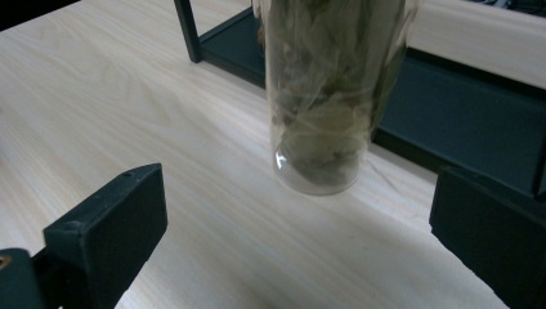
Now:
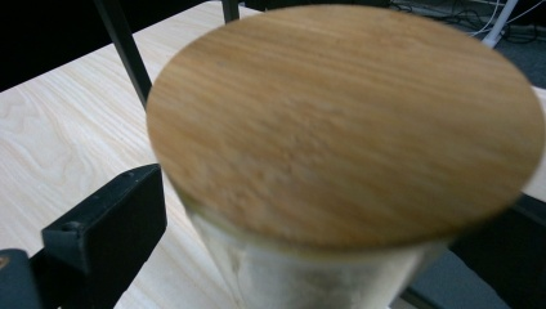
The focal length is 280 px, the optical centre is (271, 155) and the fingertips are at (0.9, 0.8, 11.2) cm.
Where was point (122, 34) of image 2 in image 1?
out of view
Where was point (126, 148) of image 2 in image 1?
[157, 60]
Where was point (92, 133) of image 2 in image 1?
[123, 49]
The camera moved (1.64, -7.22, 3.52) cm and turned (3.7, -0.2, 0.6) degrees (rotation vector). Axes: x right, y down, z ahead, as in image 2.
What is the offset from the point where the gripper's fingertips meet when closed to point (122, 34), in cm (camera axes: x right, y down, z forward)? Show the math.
Same point in image 1: out of view, so can't triangulate
Depth ~ 16.9 cm
Right of the camera = (x - centre x) * depth / focal length = (122 - 271) * 16.9 / 280 = -9.0 cm
Down from the camera = (y - centre y) * depth / focal length = (34 - 155) * 16.9 / 280 = -7.3 cm
Offset = (right, down, depth) - fingertips = (-9.0, -7.3, 16.9) - (0.9, 0.8, 11.2) = (-9.9, -8.1, 5.7) cm
Between the fingers? no
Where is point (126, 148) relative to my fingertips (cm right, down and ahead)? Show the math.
Same point in image 1: (157, 60)
Lens distortion: small
With the camera's turn undone = (157, 60) rotated by (-3.7, 0.2, -0.6) degrees = (159, 81)
Shift in y = 81 - 148 = -67 px
Pixels from centre = 81 - 155 = -74 px
Depth = (focal length * move down - pixels from centre * move ahead) / shift = (280 * (-7.22) - (-74) * 3.52) / (-67) = (-2021.6 - (-260.48)) / (-67) = -1761.12 / (-67) = 26.3 cm
Right of the camera = (x - centre x) * depth / focal length = (126 - 271) * 26.3 / 280 = -13.6 cm
Down from the camera = (y - centre y) * depth / focal length = (148 - 155) * 26.3 / 280 = -0.7 cm
Offset = (right, down, depth) - fingertips = (-13.6, -0.7, 26.3) - (0.9, 0.8, 11.2) = (-14.5, -1.5, 15.1) cm
Between the fingers? no
